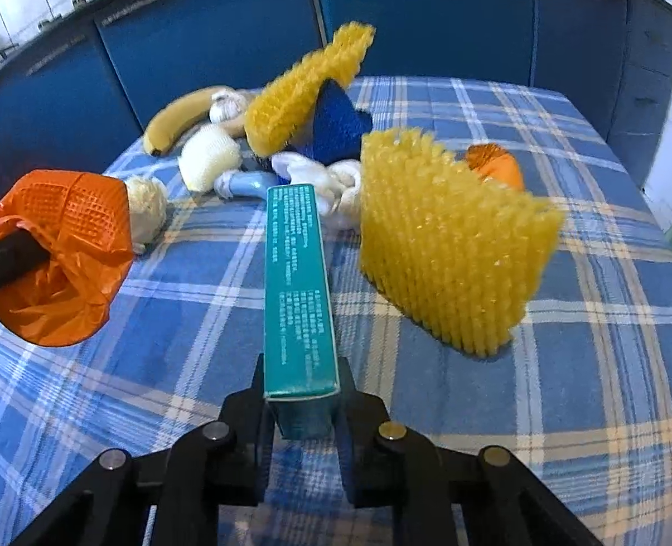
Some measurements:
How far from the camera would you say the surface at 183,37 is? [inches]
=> 17.4 inches.
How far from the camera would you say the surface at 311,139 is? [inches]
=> 6.8 inches.
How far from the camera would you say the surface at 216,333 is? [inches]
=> 6.5 inches.
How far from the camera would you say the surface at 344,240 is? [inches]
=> 7.7 inches.
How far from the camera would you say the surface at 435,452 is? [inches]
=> 2.7 inches.
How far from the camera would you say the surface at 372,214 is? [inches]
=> 5.4 inches.
